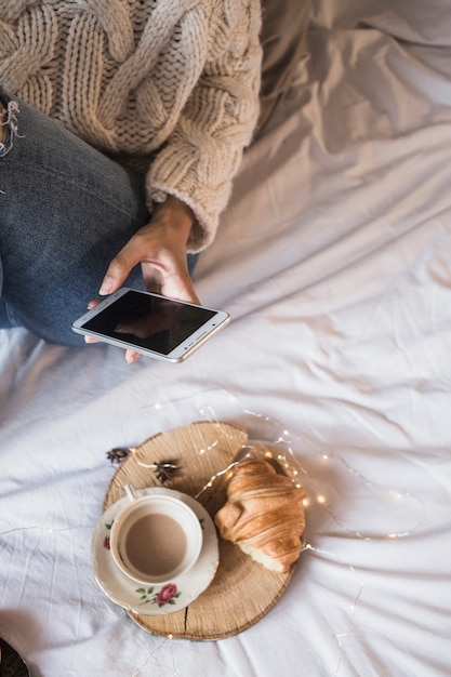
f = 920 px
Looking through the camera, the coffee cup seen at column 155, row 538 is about 967 mm away.
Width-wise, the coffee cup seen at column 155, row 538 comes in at 96 mm.
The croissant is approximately 96 mm in width.
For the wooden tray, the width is 226 mm.
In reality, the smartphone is 67 mm wide.
